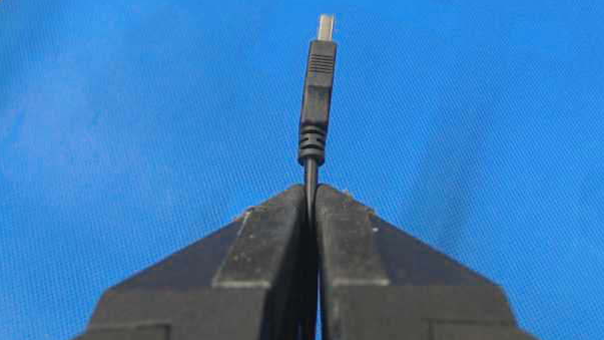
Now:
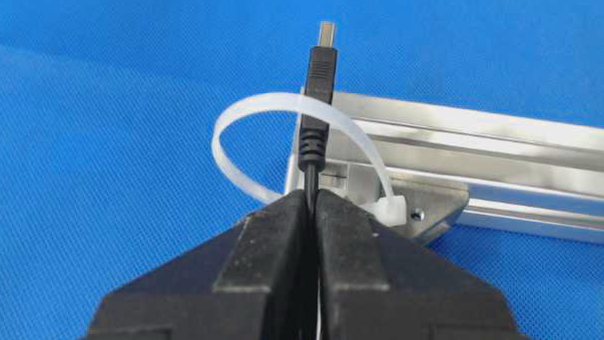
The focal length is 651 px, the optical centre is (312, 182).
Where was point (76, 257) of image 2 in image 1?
[545, 104]
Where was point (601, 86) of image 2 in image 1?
out of view
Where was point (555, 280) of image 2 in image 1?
out of view
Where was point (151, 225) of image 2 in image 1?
out of view
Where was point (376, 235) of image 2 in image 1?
on the gripper
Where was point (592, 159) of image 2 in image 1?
out of view
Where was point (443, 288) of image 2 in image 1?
on the gripper
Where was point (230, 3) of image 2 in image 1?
out of view
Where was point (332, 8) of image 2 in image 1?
out of view
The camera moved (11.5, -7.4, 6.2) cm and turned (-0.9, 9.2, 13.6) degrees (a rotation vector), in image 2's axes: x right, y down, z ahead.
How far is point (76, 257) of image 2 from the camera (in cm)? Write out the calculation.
Match in image 1: (545, 104)
Lens distortion: small
With the camera's turn undone = (545, 104) rotated by (0.9, -9.2, -13.6) degrees = (409, 58)
Disparity in x = 409 - 76 = 333 px
Pixels from centre = 409 - 312 = 97 px
Depth = (focal length * move right - pixels from centre * move ahead) / disparity = (651 * 11.5 - 97 * 6.2) / 333 = (7486.5 - 601.4) / 333 = 6885.1 / 333 = 20.7 cm
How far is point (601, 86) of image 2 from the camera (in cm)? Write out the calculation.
Match in image 1: out of view, so can't triangulate
Depth by eye ~ 24.9 cm
